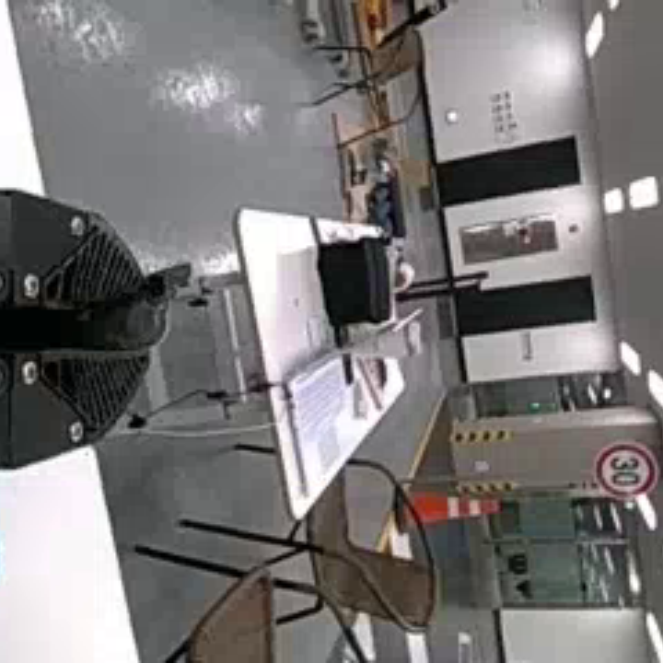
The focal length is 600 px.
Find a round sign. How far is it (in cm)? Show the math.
Location: (628, 462)
Edge pixels: (595, 471), (658, 471)
Apparent size = 658 - 595 = 63 px
True size ~ 45.4 cm
Distance = focal length * true size / apparent size = 600 * 45.4 / 63 = 432.4 cm
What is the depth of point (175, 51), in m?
2.39
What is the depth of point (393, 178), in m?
5.65
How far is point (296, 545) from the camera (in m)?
1.86
